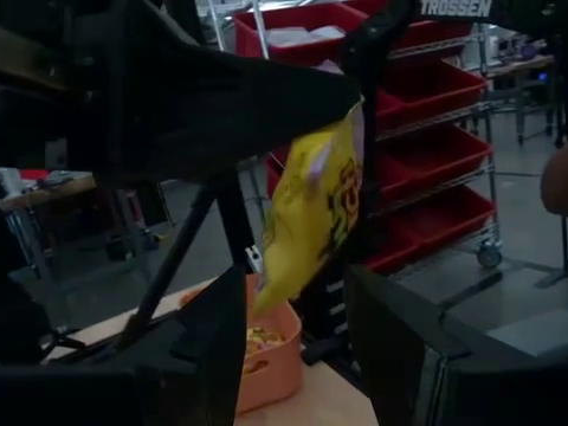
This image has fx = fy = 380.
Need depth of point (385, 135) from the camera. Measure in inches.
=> 70.7 in
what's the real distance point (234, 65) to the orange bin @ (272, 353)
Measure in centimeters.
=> 34.6 cm
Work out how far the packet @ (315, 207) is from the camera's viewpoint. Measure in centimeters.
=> 11.2 cm
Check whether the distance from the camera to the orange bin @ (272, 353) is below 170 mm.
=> nope
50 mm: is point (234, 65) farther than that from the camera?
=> yep
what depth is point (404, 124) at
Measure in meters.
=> 1.836 m
